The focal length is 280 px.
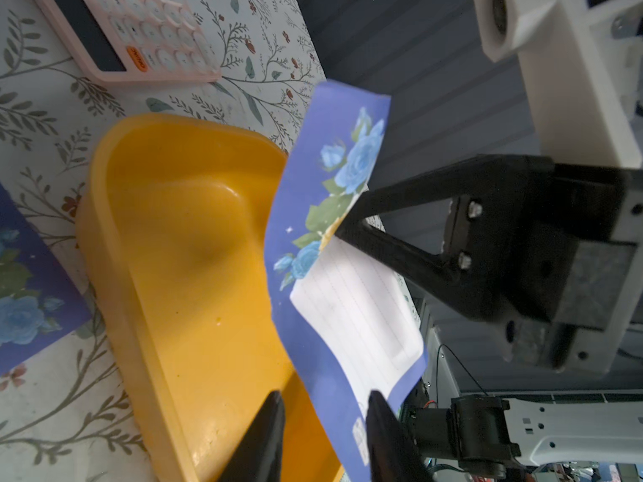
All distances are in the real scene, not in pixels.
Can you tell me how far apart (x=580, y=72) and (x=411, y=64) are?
53.2 cm

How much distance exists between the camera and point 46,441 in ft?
0.444

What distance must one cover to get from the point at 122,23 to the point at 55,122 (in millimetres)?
90

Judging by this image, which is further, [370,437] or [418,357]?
[418,357]

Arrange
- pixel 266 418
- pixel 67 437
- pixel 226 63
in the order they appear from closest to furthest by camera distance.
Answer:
1. pixel 266 418
2. pixel 67 437
3. pixel 226 63

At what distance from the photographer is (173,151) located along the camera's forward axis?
18.3 cm

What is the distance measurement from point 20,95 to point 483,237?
0.827 ft

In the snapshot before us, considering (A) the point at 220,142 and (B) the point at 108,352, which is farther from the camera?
(A) the point at 220,142

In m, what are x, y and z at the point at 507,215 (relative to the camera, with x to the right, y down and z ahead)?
(0.074, -0.009, 0.113)

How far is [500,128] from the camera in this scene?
0.524 metres

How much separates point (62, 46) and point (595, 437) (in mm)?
584

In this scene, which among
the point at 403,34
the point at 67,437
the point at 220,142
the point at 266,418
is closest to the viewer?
the point at 266,418

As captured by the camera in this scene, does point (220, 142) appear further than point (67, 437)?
Yes

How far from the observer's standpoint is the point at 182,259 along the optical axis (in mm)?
207

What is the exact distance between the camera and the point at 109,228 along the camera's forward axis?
123 millimetres

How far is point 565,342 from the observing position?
0.097 m

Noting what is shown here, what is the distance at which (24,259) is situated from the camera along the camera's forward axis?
0.144 meters

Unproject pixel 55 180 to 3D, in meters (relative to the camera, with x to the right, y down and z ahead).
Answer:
(-0.153, -0.033, 0.164)

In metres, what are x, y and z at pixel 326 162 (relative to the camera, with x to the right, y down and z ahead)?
(0.002, -0.023, 0.087)

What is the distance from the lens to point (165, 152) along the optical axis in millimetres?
180

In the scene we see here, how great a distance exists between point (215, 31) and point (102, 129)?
19.2 centimetres

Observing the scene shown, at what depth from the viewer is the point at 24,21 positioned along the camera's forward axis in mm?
172

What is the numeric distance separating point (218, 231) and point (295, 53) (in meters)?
0.359
